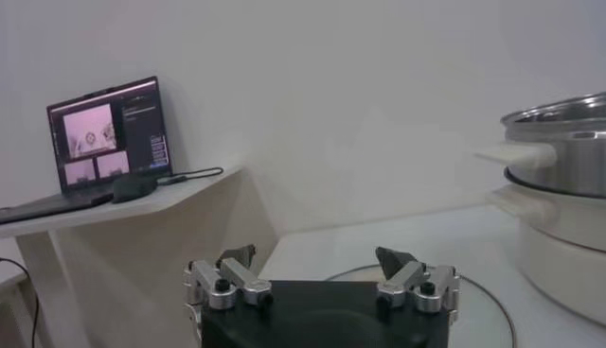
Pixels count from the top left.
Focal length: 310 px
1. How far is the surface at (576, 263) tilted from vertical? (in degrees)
5°
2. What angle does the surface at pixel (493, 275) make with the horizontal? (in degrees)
0°
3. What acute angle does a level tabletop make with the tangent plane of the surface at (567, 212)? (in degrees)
85°
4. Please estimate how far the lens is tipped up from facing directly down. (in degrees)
79°
